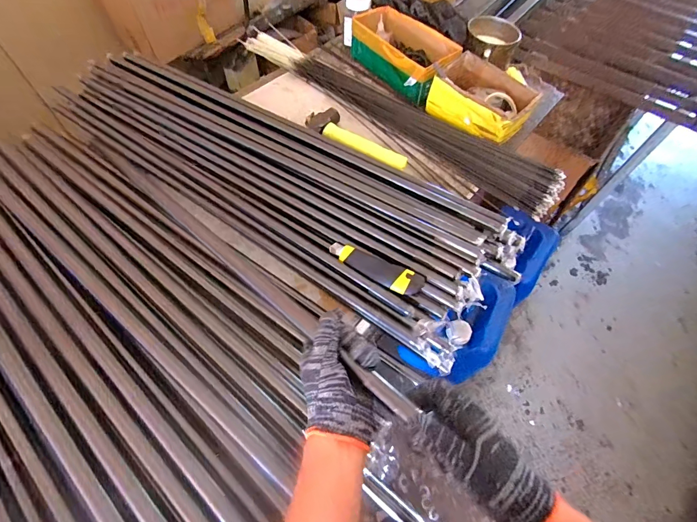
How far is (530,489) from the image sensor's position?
287mm

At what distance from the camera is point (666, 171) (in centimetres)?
181.5

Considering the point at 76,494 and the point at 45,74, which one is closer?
the point at 76,494

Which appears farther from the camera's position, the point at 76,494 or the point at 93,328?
the point at 93,328

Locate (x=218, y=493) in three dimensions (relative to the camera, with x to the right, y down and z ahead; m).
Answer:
(-0.145, 0.260, 0.391)

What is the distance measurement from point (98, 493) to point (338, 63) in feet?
3.197

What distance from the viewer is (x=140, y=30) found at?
1423 mm

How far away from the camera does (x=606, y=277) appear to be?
1.578 meters

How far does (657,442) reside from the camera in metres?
1.310

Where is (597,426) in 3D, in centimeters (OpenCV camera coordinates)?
(91.7, 61.1, 128.7)

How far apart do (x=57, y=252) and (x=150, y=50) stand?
4.445 ft

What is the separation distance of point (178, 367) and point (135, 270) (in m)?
0.184

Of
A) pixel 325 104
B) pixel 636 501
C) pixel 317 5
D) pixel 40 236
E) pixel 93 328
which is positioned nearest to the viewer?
pixel 93 328

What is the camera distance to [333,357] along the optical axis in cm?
36.1

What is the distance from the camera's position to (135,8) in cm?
137.4

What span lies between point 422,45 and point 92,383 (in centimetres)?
94.4

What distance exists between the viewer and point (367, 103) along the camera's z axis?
32.97 inches

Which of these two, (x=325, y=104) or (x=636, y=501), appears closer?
(x=325, y=104)

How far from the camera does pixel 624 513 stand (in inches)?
45.08

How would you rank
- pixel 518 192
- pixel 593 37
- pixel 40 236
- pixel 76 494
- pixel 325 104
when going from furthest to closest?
1. pixel 593 37
2. pixel 325 104
3. pixel 518 192
4. pixel 40 236
5. pixel 76 494

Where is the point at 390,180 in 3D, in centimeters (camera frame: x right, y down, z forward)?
(7.6, -14.5, 63.5)

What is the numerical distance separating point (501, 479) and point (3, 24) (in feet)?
6.829

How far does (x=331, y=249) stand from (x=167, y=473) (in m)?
0.363
